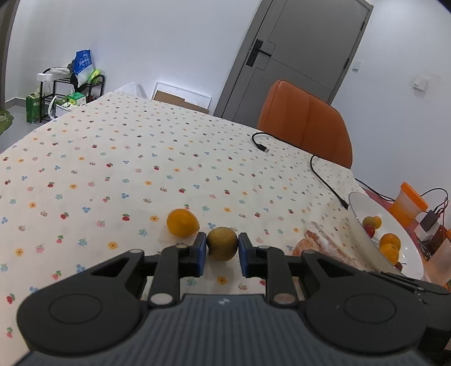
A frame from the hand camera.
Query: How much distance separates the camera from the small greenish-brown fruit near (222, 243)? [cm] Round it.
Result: That's 14cm.
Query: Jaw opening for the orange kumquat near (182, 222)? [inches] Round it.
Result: I'd say 1in.
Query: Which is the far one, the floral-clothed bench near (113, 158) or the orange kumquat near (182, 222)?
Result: I think the floral-clothed bench.
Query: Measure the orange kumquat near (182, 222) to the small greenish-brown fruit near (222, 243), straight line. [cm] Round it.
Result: Just about 5cm.
